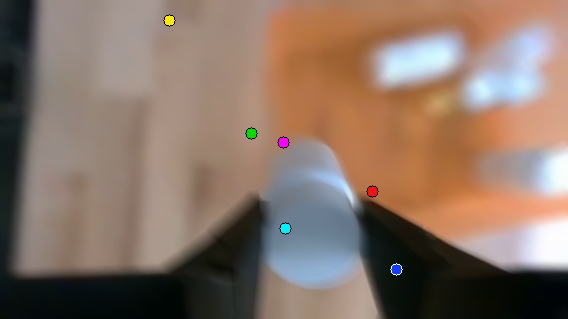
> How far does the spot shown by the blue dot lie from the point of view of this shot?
Approx. 7 cm.
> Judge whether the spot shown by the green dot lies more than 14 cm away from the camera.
Yes.
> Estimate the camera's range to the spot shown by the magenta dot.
Approx. 25 cm.
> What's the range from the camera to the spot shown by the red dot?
Approx. 26 cm.
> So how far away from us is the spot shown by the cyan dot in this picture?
Approx. 9 cm.
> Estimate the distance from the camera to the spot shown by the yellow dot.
Approx. 24 cm.
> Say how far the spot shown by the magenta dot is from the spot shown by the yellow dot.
Approx. 14 cm.
